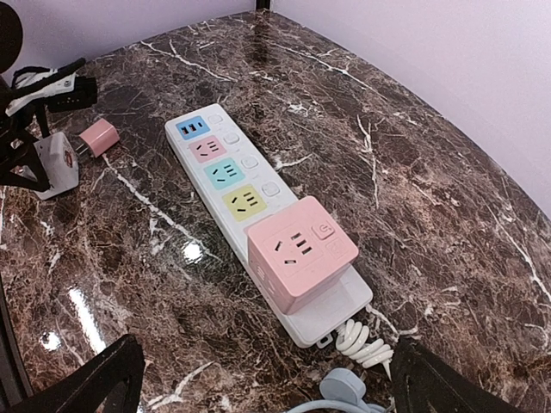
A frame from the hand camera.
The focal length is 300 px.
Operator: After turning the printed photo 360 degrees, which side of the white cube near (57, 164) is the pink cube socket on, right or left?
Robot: right
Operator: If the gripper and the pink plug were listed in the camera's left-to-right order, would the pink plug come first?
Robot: yes
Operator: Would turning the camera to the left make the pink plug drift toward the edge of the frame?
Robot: no
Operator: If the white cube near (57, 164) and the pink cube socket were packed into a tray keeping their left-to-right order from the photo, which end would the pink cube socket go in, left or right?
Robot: right
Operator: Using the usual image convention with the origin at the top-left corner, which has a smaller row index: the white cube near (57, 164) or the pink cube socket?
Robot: the white cube
